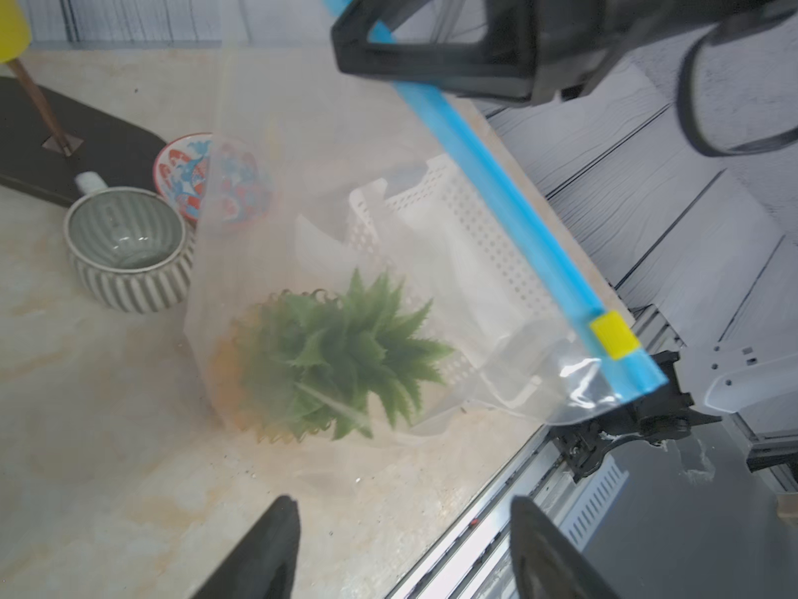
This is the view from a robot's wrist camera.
The straight-line distance between the gripper tips and the blue strip is 5 inches.
